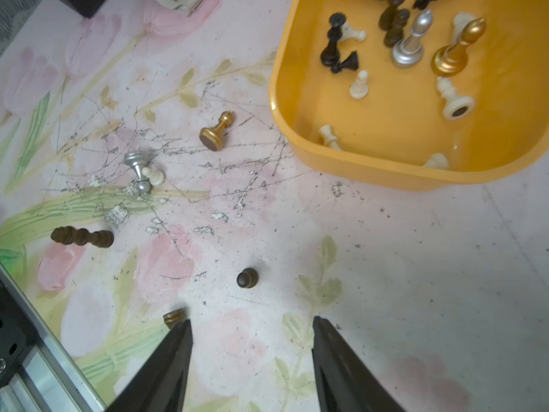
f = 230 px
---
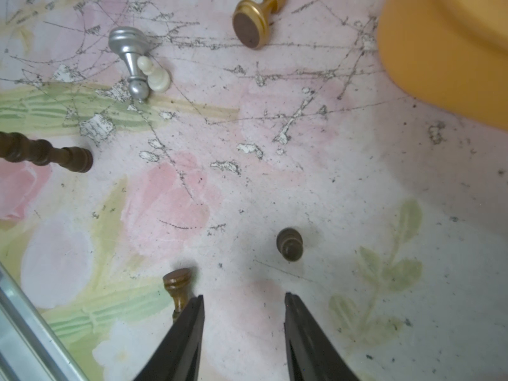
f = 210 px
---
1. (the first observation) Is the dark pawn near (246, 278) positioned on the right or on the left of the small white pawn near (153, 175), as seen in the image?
Right
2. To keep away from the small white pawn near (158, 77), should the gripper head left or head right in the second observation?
Right
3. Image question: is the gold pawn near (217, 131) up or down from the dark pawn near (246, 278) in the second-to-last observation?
Up
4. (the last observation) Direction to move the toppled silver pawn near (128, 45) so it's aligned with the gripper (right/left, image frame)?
Right
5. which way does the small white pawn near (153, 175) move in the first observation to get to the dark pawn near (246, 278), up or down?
Down
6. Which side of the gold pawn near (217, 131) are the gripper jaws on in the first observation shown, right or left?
Right
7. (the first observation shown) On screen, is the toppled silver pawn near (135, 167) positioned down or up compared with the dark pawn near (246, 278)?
Up
